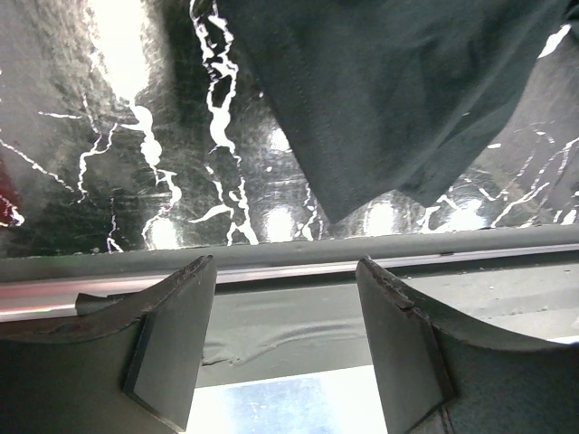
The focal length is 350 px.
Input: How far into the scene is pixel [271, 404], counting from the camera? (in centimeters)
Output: 35 cm.
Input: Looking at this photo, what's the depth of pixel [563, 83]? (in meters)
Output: 0.18 m.
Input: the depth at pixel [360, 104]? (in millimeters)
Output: 167 mm.
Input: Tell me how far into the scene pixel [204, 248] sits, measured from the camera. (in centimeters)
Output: 21 cm.
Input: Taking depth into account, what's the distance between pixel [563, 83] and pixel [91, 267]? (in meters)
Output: 0.28 m.
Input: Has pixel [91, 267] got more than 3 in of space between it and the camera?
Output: Yes.
